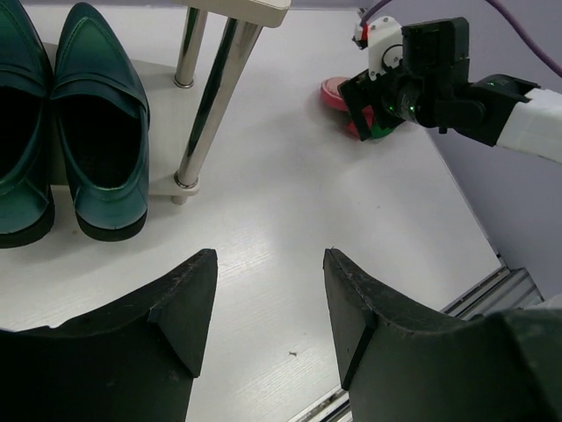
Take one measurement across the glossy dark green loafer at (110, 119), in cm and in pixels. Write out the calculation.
Actual size ≈ 9.5 cm
Endpoints: (58, 130), (148, 111)
Apparent size = √((148 − 58)² + (130 − 111)²) = 92 px
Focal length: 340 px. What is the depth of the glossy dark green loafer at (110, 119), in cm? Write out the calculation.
Depth = focal length × actual size / apparent size = 340 × 9.5 / 92 = 35.1 cm
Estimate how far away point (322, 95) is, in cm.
63.4
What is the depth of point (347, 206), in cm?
62.3
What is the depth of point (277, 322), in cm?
49.6
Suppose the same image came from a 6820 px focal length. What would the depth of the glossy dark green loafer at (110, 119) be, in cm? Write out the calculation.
Depth = focal length × actual size / apparent size = 6820 × 9.5 / 92 = 704.2 cm
